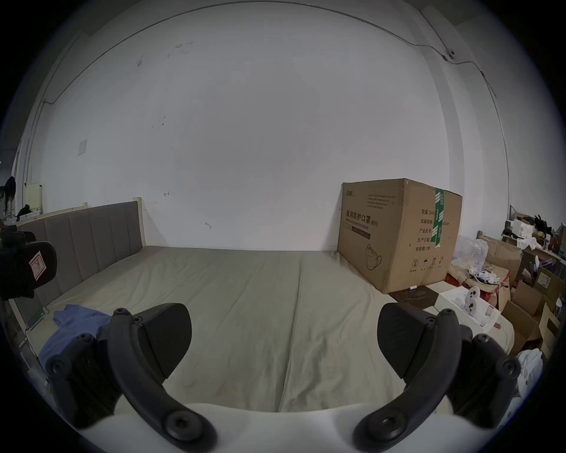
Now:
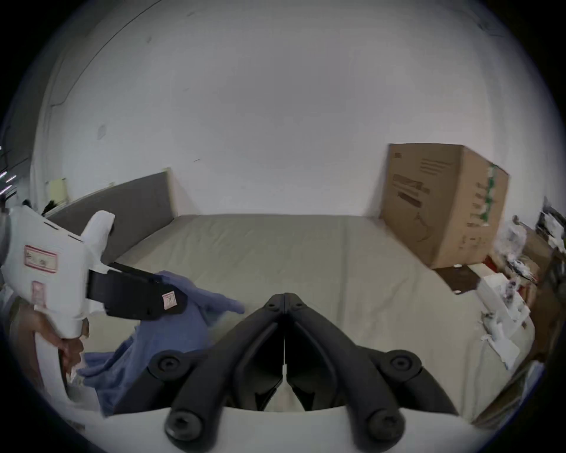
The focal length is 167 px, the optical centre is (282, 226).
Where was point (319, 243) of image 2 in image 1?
[274, 276]
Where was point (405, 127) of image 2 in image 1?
[360, 166]
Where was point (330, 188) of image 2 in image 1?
[288, 225]
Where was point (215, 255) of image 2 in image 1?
[178, 285]
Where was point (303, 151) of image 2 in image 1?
[263, 191]
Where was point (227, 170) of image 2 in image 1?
[194, 206]
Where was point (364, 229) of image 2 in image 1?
[319, 263]
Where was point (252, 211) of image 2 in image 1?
[215, 246]
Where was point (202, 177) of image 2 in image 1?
[170, 210]
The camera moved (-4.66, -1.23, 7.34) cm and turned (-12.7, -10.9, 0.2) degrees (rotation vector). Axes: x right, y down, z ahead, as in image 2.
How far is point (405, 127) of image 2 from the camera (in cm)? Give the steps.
Same point in image 1: (360, 166)
Lens distortion: too large to triangulate
Depth by eye ≈ 75.7 cm
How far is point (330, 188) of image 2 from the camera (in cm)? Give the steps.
Same point in image 1: (288, 225)
Lens distortion: small
Without the rotation = (288, 225) rotated by (12.7, 10.9, -0.2) degrees = (321, 187)
Disparity in x = 321 - 330 = -9 px, too small to triangulate
Depth by eye ≈ 99.1 cm
